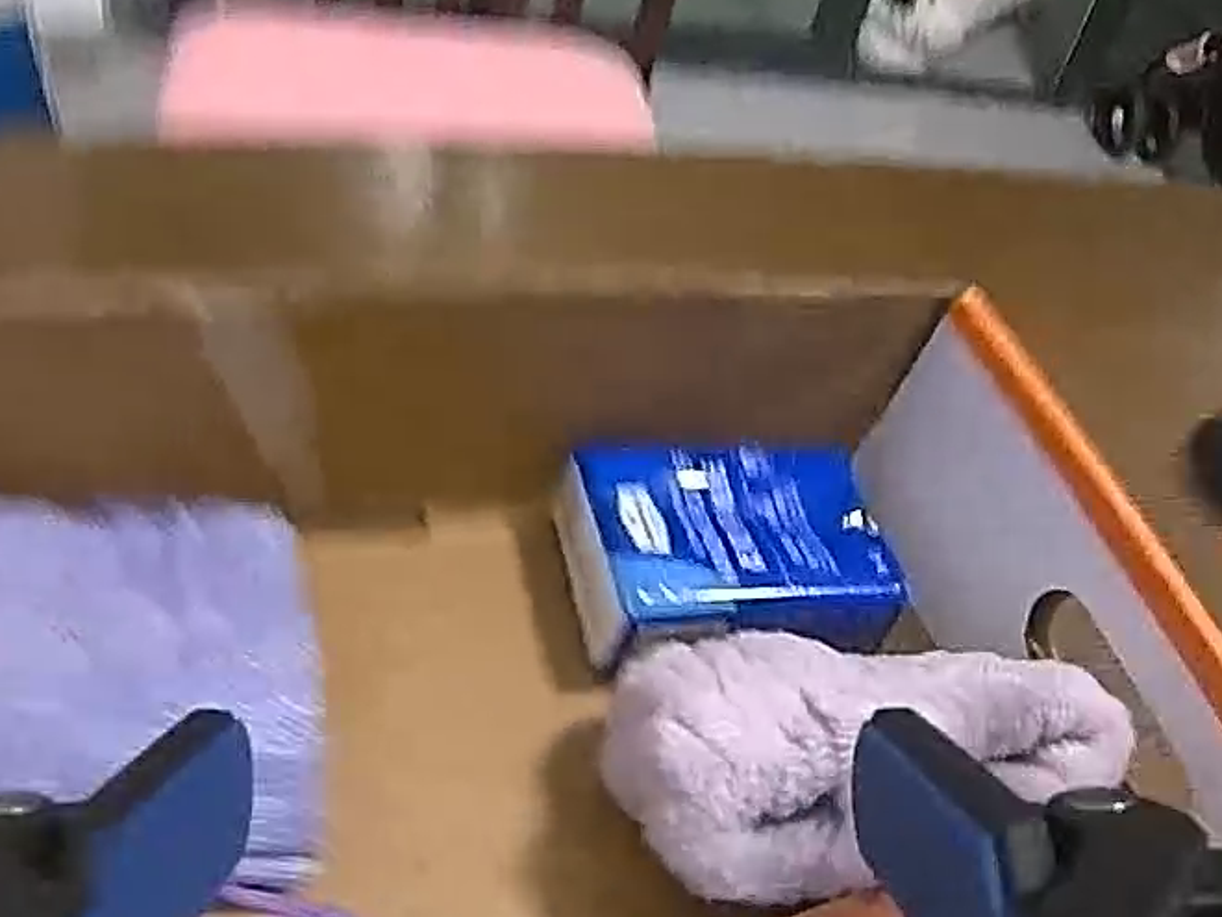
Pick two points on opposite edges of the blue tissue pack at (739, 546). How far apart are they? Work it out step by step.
Actual size ~ 7.9 cm
Edge pixels: (565, 560), (880, 535)
Size in pixels = sqrt((880 - 565)**2 + (560 - 535)**2) = 316 px
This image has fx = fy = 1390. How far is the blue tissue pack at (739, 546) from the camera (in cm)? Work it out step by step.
Depth = focal length * actual size / size in pixels = 1390 * 7.9 / 316 = 34.8 cm
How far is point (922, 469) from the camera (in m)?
0.35
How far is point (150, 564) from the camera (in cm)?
27.3
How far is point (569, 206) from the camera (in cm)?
46.0
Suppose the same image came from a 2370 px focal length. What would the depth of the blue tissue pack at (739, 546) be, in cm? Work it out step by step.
Depth = focal length * actual size / size in pixels = 2370 * 7.9 / 316 = 59.2 cm
